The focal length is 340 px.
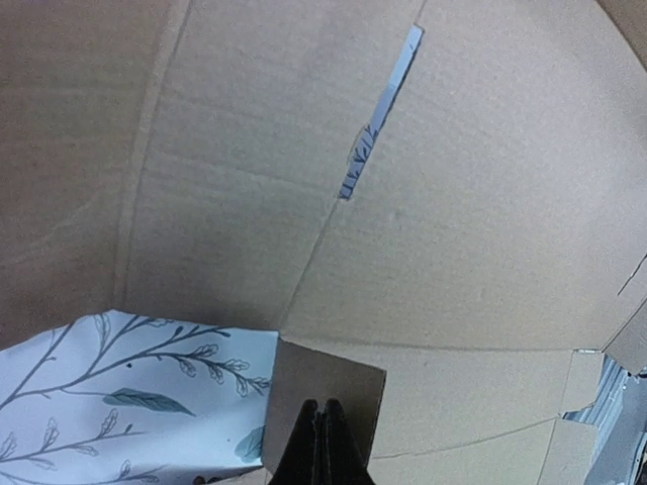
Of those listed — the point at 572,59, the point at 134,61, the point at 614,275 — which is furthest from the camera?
the point at 614,275

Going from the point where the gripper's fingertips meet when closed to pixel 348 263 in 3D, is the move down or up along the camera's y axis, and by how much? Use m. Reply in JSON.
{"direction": "up", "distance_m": 0.043}

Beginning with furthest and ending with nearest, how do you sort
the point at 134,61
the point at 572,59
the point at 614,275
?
the point at 614,275
the point at 572,59
the point at 134,61

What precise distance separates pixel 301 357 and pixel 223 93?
87 millimetres

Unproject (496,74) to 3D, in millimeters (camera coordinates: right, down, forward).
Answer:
(60, -55, 97)

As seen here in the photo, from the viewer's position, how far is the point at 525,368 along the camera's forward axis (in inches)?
8.18

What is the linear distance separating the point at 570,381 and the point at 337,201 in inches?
11.74

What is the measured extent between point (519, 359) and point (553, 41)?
20.0cm

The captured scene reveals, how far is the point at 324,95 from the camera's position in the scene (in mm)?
91

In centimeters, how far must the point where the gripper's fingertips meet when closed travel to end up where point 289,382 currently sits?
2.8

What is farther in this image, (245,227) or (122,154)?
(245,227)

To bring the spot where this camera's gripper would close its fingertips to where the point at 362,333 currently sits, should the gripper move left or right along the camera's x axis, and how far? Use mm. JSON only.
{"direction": "right", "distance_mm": 18}

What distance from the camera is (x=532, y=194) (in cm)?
12.8

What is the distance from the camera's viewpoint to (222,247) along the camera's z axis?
0.355 feet

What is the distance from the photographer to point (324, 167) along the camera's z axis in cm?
10.3

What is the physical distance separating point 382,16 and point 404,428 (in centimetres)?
18.0

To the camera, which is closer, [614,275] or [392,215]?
[392,215]

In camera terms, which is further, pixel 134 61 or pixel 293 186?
pixel 293 186

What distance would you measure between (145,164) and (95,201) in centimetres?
2.0

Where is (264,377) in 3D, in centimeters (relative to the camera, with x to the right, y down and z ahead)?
(-2.3, 5.6, 13.0)

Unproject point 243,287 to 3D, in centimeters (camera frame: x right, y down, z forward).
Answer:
(-2.7, 1.8, 11.9)

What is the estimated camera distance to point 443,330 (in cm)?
16.1

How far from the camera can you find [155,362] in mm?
112

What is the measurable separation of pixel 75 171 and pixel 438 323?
0.525 feet

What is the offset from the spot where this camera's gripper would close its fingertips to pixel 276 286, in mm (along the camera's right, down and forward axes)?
(-16, -35, 30)

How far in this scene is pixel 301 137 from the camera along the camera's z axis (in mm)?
96

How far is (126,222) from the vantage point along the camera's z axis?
0.094 meters
